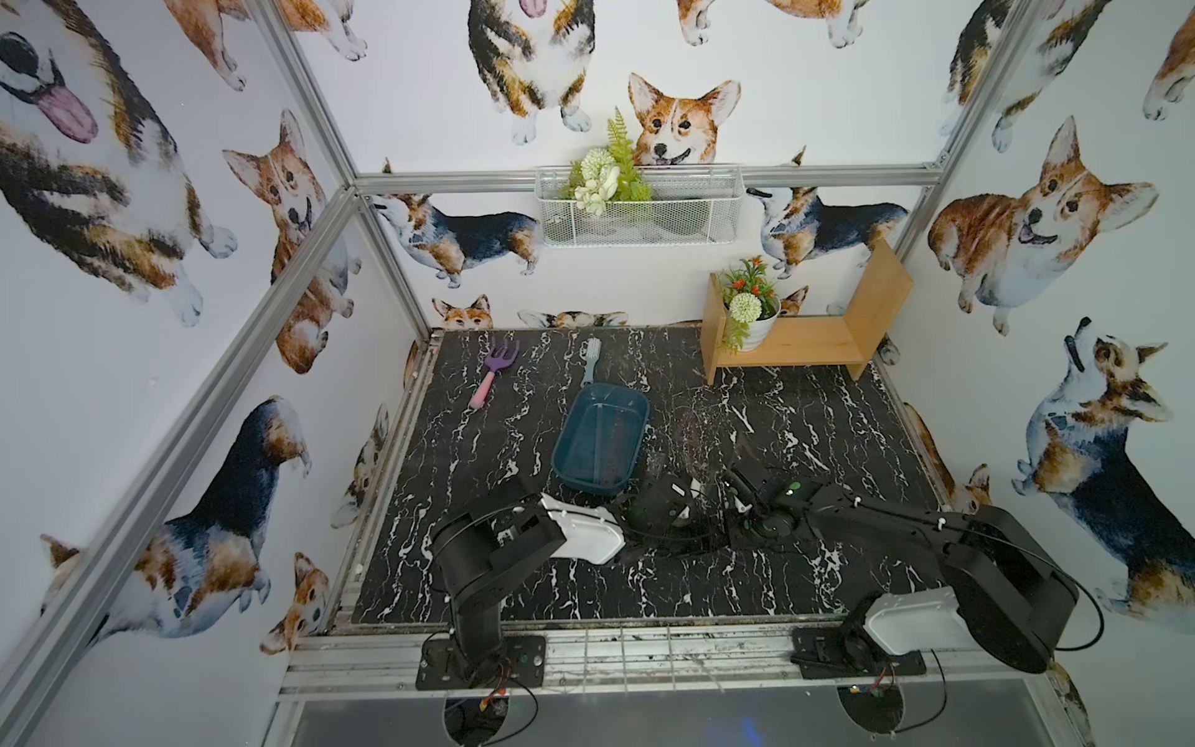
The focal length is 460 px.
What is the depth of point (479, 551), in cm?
47.9
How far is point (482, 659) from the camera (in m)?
0.631
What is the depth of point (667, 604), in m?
0.813
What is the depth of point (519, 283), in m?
1.156
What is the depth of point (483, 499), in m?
0.512
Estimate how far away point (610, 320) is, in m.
1.271
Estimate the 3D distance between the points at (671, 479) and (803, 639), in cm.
35.1
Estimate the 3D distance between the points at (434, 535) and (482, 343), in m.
0.780
